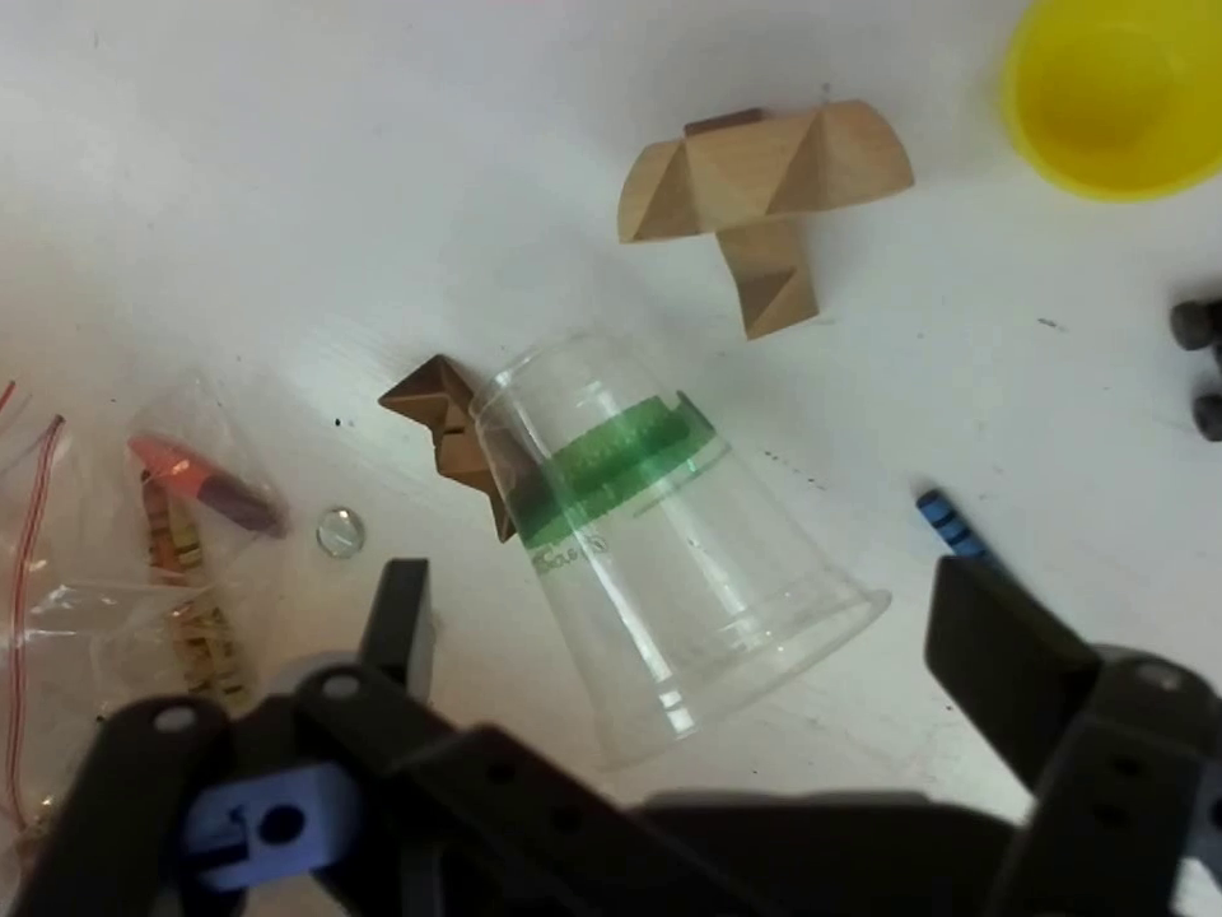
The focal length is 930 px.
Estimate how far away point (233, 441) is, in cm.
35.1
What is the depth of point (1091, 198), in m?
0.229
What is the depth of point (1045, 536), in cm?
27.3
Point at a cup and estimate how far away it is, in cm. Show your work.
Pixel: (704, 603)
Opposite edges: (566, 340), (755, 697)
Size in the image = sqrt((755 - 566)^2 + (697 - 340)^2) = 404 px
Real size ≈ 13.3 cm
Distance from the camera = focal length * real size / size in the image = 930 * 13.3 / 404 = 30.6 cm
